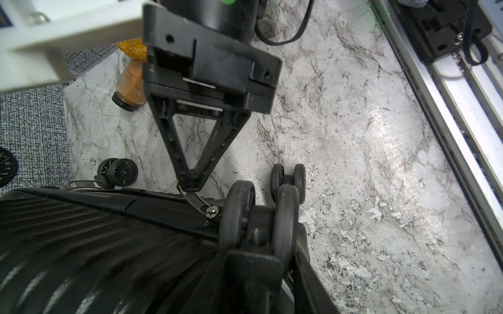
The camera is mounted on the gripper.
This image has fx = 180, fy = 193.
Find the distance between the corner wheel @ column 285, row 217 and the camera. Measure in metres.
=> 0.087 m
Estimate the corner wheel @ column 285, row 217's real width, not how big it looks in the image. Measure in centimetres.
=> 1.1 cm
